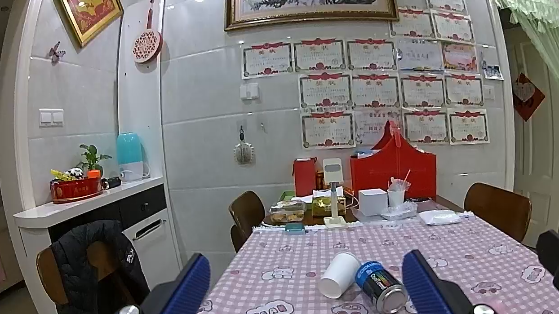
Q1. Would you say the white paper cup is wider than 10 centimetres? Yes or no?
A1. no

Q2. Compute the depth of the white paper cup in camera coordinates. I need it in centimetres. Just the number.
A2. 51.8

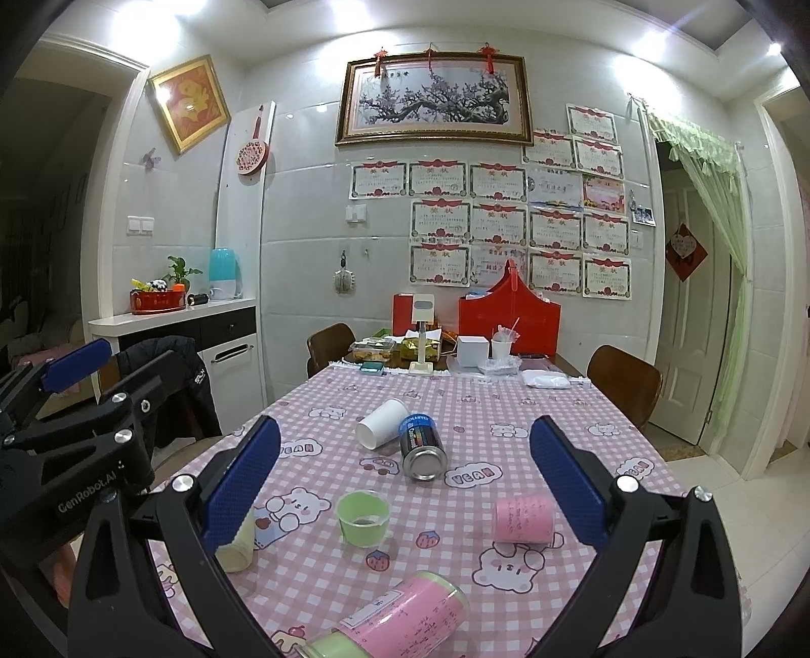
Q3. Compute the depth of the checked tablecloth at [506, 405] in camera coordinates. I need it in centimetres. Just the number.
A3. 70.2

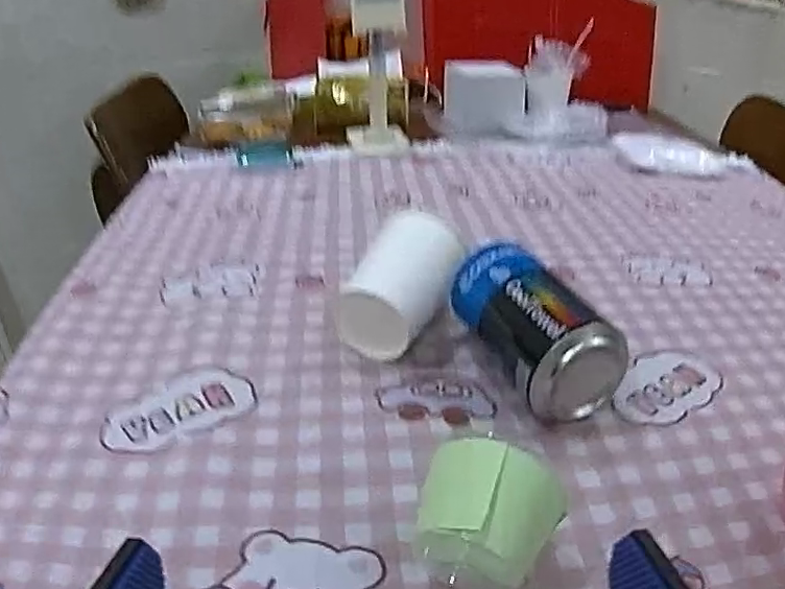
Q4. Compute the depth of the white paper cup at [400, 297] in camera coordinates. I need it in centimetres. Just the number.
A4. 37.9

